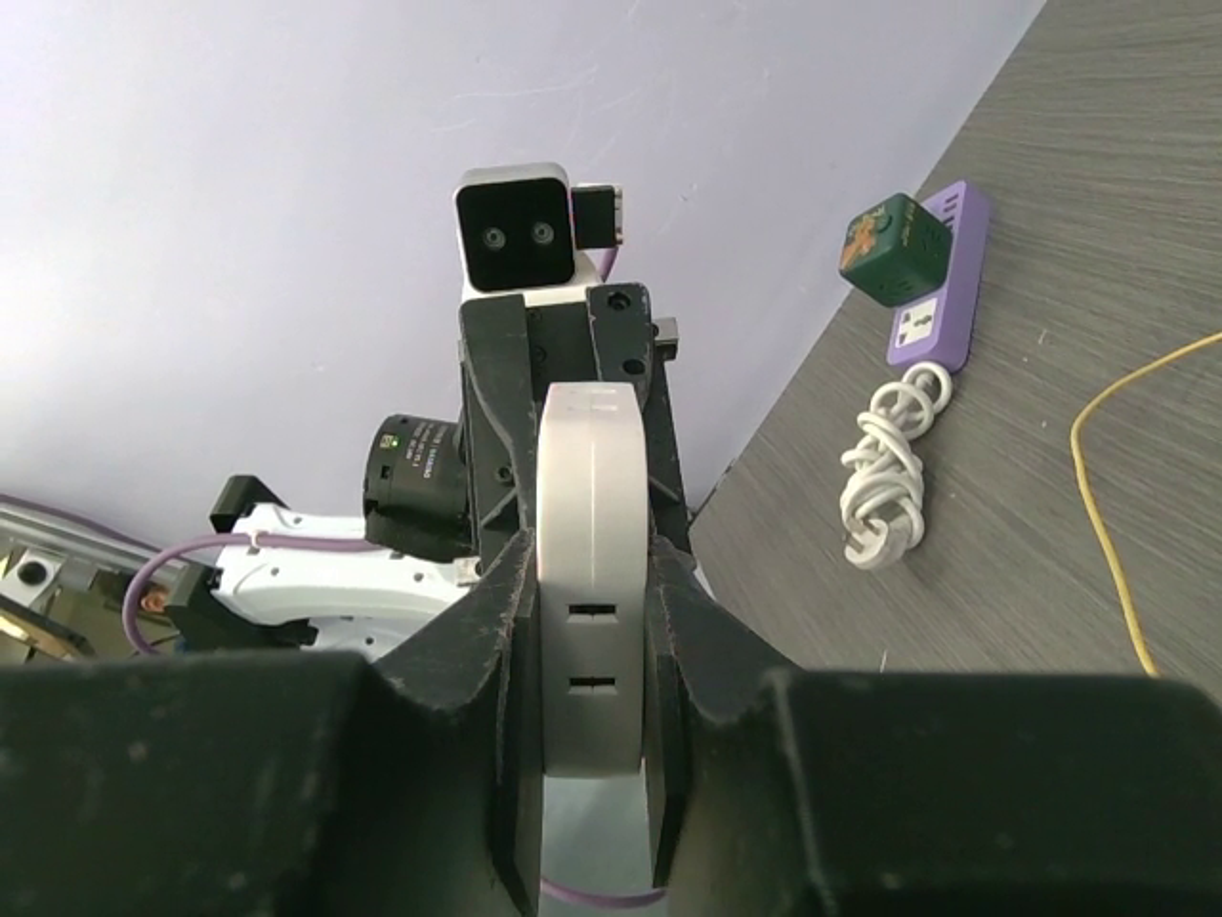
Input: The green cube — how wide is it in reality?
(A) 122 mm
(B) 81 mm
Output: (B) 81 mm
Input: Could you estimate how far the green cube is from the camera?
(A) 1134 mm
(B) 528 mm
(C) 360 mm
(D) 774 mm
Output: (B) 528 mm
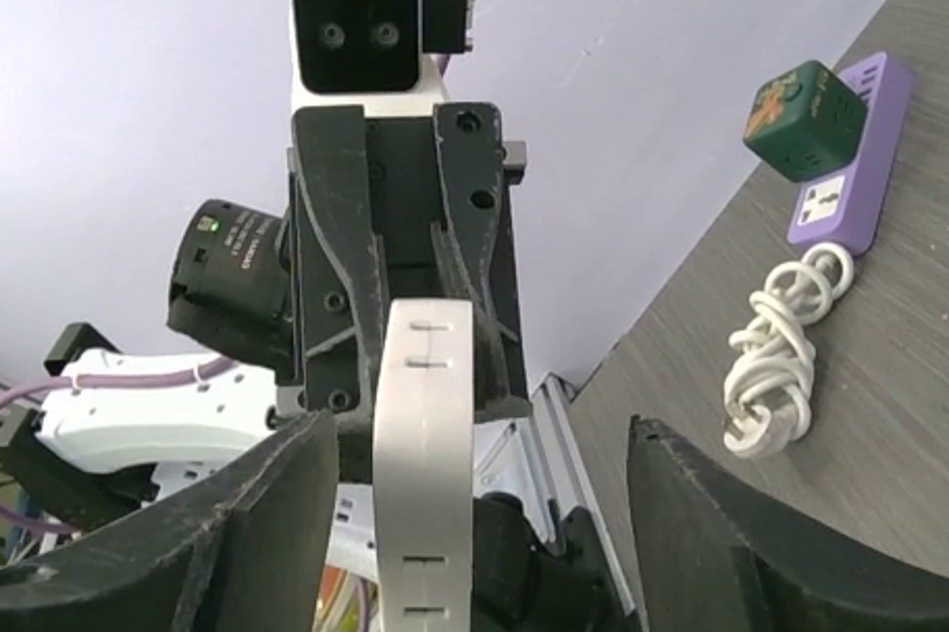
Input: Could you estimate how far the green cube is from the camera?
(A) 329 mm
(B) 201 mm
(C) 538 mm
Output: (C) 538 mm
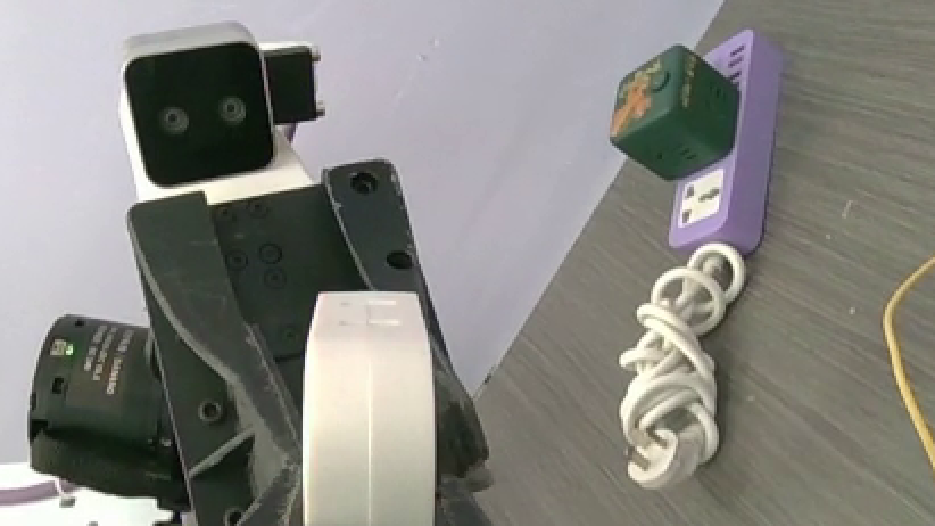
Input: Could you estimate how far the green cube is from the camera?
(A) 534 mm
(B) 308 mm
Output: (A) 534 mm
